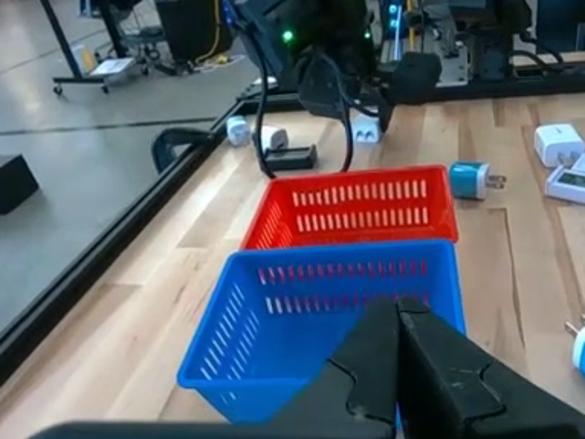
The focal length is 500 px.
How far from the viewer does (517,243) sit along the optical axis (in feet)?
1.264

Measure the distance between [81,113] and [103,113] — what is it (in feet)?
0.609

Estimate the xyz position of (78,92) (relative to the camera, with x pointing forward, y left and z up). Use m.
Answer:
(4.020, 1.628, 0.973)

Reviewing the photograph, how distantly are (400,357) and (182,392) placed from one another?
0.284m

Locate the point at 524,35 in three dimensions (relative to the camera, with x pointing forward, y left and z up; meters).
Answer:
(0.655, -0.321, 0.254)

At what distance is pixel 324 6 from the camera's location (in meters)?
0.453

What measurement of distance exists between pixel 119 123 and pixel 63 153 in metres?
0.412

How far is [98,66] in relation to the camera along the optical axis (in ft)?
12.846

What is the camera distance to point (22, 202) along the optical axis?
8.471ft

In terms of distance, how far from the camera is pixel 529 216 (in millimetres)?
413

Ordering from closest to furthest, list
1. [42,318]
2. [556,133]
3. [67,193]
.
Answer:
[42,318] < [556,133] < [67,193]

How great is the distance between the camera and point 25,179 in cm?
263.5

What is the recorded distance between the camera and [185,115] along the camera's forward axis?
10.461 ft

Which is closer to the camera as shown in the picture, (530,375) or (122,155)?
(530,375)

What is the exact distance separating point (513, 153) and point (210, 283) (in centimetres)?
34.1

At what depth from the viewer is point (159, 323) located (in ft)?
1.300

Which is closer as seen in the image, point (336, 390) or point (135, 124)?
point (336, 390)

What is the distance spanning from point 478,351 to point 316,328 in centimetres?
28.0

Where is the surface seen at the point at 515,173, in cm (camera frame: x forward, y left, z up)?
(47.6, -22.4, 4.6)

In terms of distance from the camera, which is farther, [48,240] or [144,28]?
[144,28]

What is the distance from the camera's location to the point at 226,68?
386.7cm

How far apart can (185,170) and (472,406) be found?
1.901ft

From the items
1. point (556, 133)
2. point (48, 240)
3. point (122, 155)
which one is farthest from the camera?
point (122, 155)
